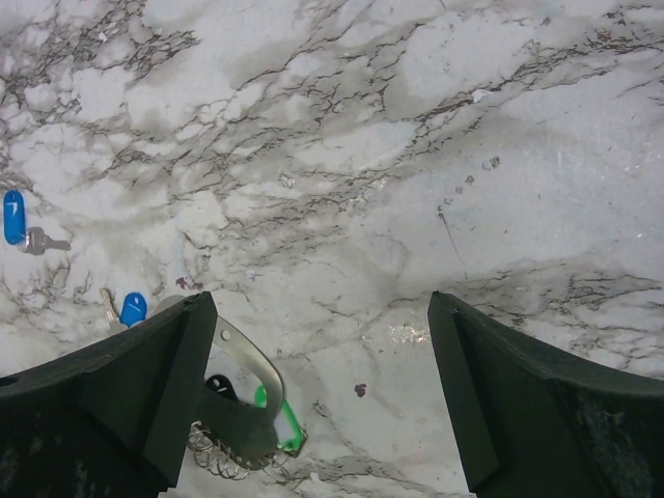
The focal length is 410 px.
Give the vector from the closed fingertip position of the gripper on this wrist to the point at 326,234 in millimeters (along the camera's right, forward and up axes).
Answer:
(0, 107, 30)

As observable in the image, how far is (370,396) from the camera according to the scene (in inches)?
10.10

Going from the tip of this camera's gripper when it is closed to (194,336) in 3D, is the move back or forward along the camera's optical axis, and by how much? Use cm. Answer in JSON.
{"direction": "back", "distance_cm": 2.0}

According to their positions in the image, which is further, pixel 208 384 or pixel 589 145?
pixel 208 384

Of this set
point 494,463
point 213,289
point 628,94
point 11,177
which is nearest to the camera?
point 494,463

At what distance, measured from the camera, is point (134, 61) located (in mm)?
297

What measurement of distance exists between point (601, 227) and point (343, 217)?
13.7 centimetres

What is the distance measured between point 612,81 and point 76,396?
24.3 centimetres

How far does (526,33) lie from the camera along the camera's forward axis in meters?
0.205

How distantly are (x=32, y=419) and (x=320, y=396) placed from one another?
222mm

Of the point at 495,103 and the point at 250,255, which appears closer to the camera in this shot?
the point at 495,103

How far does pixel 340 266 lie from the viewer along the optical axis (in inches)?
10.02

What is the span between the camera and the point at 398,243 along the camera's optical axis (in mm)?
240

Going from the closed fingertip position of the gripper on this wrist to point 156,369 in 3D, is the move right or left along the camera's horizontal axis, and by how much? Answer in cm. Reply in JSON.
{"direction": "left", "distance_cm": 4.0}

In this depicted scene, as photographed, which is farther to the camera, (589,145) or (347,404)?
(347,404)

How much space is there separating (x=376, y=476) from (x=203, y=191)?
22.4cm

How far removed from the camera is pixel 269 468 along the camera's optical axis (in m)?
0.291

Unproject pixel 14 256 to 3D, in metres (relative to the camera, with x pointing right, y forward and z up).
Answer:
(-0.297, 0.371, -0.004)

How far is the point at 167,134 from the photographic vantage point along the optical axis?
293 mm

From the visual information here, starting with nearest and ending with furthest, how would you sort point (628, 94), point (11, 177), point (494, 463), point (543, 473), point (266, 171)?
1. point (543, 473)
2. point (494, 463)
3. point (628, 94)
4. point (266, 171)
5. point (11, 177)

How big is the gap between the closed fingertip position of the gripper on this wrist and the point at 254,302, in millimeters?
141

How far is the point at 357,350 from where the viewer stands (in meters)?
0.256

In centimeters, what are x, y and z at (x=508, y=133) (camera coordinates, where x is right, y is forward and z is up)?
(9.1, 21.2, 6.2)

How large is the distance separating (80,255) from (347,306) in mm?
239

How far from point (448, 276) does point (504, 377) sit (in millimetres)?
150

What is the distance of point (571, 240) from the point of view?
20.7 centimetres

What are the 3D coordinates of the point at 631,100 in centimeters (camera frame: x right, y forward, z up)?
(14.1, 19.2, 7.2)
